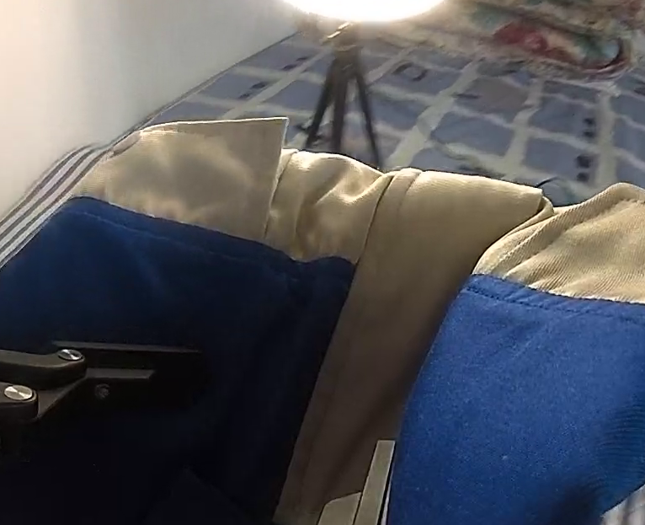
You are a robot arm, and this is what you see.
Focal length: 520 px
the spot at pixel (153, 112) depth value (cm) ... 81.2
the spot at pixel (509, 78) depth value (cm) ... 98.1
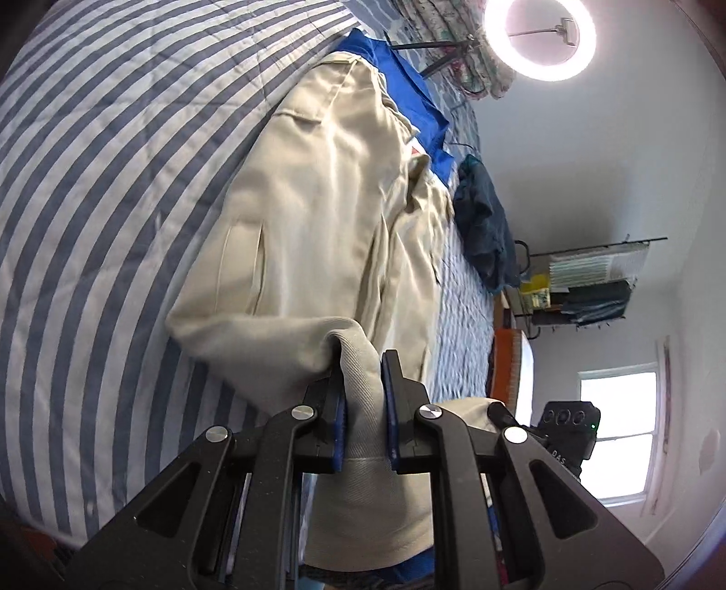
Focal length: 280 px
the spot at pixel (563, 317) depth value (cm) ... 235.2
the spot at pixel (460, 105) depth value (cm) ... 103.0
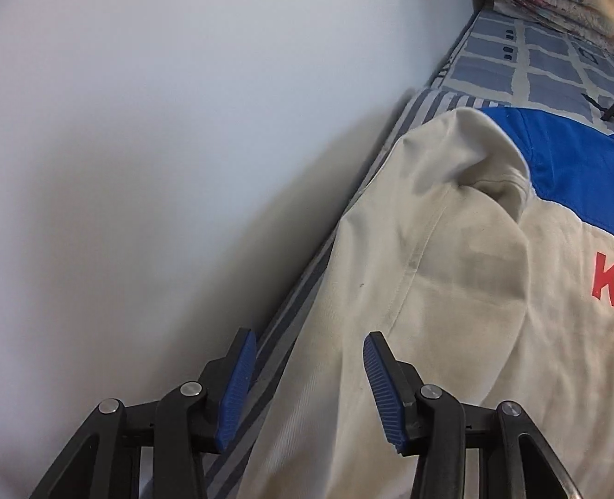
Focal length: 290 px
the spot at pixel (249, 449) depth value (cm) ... 20.5
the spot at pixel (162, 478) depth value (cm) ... 4.2
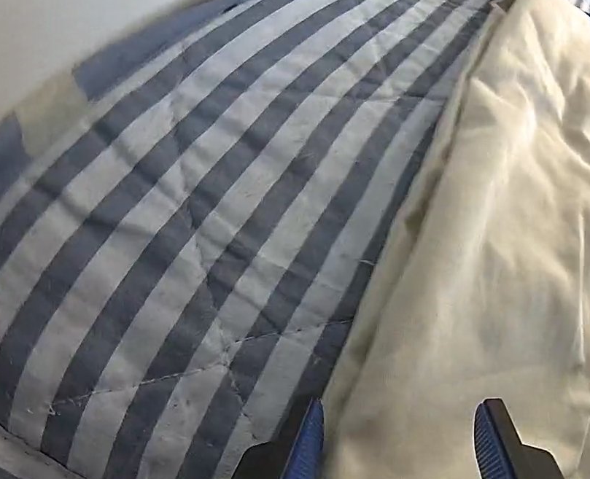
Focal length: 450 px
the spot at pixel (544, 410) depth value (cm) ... 16.4
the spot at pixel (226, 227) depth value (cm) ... 16.3
